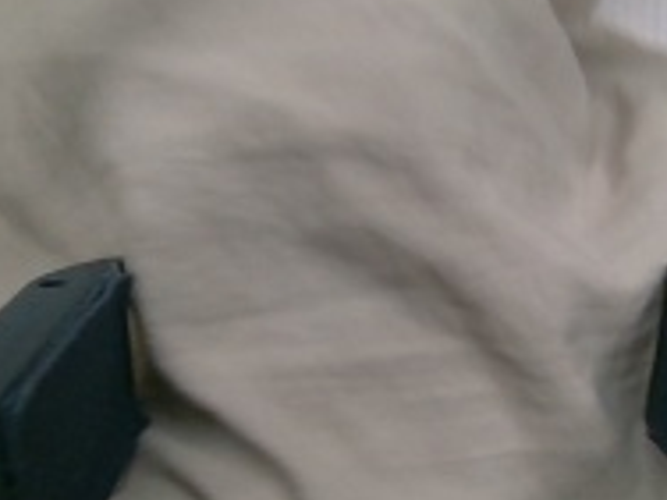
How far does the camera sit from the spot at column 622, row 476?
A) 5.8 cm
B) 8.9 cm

B

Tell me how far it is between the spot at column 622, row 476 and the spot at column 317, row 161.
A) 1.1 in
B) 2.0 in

B

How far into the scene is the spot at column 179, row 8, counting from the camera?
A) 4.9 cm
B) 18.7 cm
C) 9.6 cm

C

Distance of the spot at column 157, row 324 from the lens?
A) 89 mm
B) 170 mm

A

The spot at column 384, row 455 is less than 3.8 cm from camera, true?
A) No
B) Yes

A

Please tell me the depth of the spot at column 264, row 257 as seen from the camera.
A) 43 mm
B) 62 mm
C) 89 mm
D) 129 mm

C

